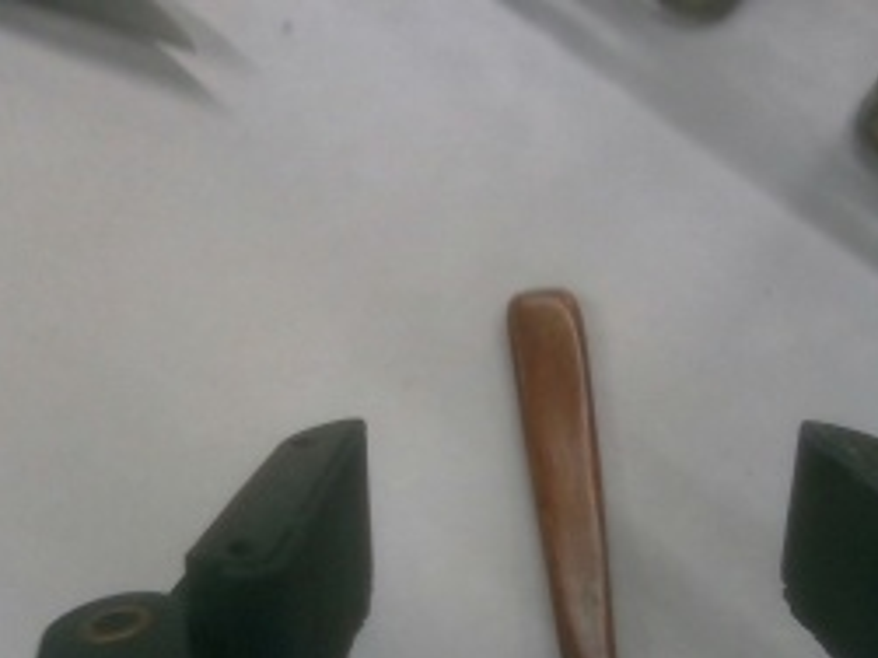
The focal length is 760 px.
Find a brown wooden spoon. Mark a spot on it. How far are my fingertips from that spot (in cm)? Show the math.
Where the fingertips would meet: at (570, 466), depth ≈ 11.2 cm
Brown wooden spoon: at (550, 351), depth ≈ 15.8 cm
Ahead = object depth - fingertip depth = 15.8 - 11.2 = 4.6 cm
Right of the fingertips ≈ 0.0 cm
Down from the fingertips ≈ -2.1 cm
Straight-line distance = √(ahead² + right² + down²) = √(4.6² + 0.0² + (-2.1)²) = 5.1 cm
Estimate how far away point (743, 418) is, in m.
0.160
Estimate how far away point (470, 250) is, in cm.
17.2
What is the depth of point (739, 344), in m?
0.163
